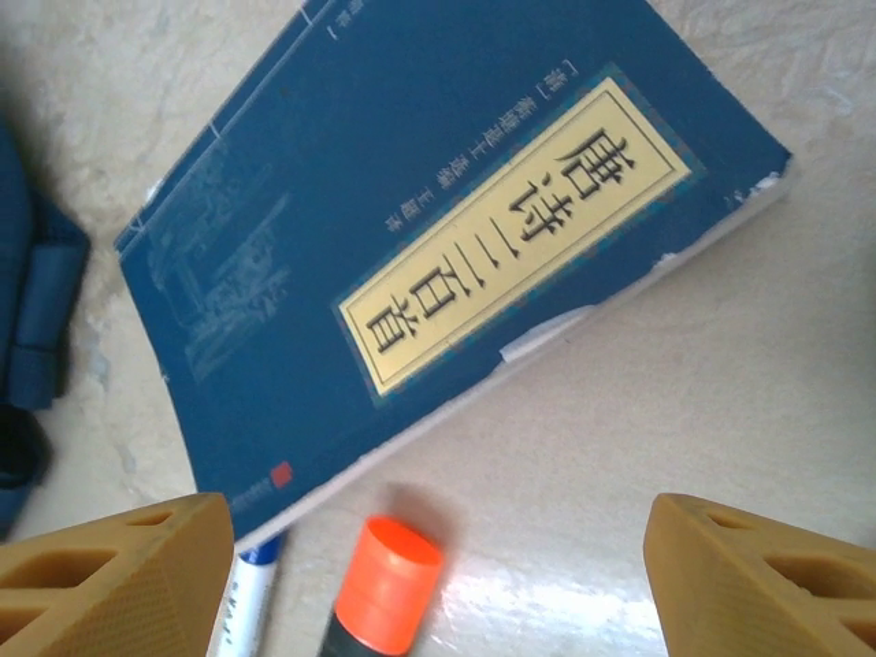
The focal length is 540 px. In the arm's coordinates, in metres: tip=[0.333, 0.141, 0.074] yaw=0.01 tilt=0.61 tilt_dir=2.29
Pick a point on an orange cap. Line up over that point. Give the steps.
Orange cap: pixel (393, 571)
Where the gripper would land: (531, 444)
Gap right in the picture ≈ -0.036 m
Gap up in the picture ≈ -0.037 m
Picture right, in the arm's axes = (cos(yaw), sin(yaw)) = (cos(0.01), sin(0.01)) = (1.000, 0.010)
Picture up, in the arm's axes = (-sin(yaw), cos(yaw)) = (-0.010, 1.000)
Move = gap right × picture right + gap up × picture up = -0.036 × (1.000, 0.010) + (-0.037) × (-0.010, 1.000) = (-0.036, -0.037) m
Target = tip + move = (0.333, 0.141) + (-0.036, -0.037) = (0.297, 0.104) m
Distance to move = √((-0.036)² + (-0.037)²) = 0.052 m
Lined up to begin with (within 0.02 m)? 0.052 ≥ 0.02, so no
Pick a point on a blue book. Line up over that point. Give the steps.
Blue book: pixel (430, 181)
Where the gripper would land: (531, 444)
Gap right in the picture ≈ -0.024 m
Gap up in the picture ≈ 0.071 m
Picture right, in the arm's axes = (cos(yaw), sin(yaw)) = (cos(0.01), sin(0.01)) = (1.000, 0.010)
Picture up, in the arm's axes = (-sin(yaw), cos(yaw)) = (-0.010, 1.000)
Move = gap right × picture right + gap up × picture up = -0.024 × (1.000, 0.010) + 0.071 × (-0.010, 1.000) = (-0.025, 0.071) m
Target = tip + move = (0.333, 0.141) + (-0.025, 0.071) = (0.308, 0.212) m
Distance to move = √((-0.025)² + 0.071²) = 0.075 m
Lined up to begin with (within 0.02 m)? 0.075 ≥ 0.02, so no
